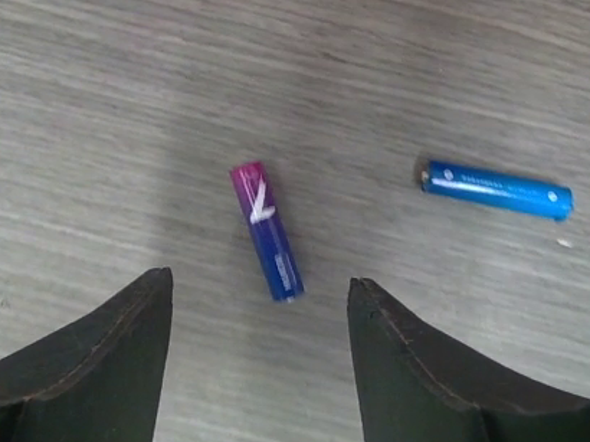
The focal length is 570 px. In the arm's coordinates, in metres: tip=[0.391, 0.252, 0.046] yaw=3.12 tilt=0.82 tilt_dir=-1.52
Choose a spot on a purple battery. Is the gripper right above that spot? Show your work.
Purple battery: pixel (252, 183)
Where the gripper would land: (264, 274)
Error right in the picture ≈ -0.004 m
Error up in the picture ≈ 0.028 m
Picture right, in the arm's axes = (cos(yaw), sin(yaw)) = (cos(3.12), sin(3.12)) = (-1.000, 0.022)
Picture up, in the arm's axes = (-sin(yaw), cos(yaw)) = (-0.022, -1.000)
Move = error right * picture right + error up * picture up = -0.004 * (-1.000, 0.022) + 0.028 * (-0.022, -1.000) = (0.003, -0.028) m
Target = tip + move = (0.391, 0.252) + (0.003, -0.028) = (0.394, 0.224) m
Distance to move = sqrt(0.003^2 + (-0.028)^2) = 0.028 m
Lined up (within 0.02 m)? 0.028 >= 0.02, so no
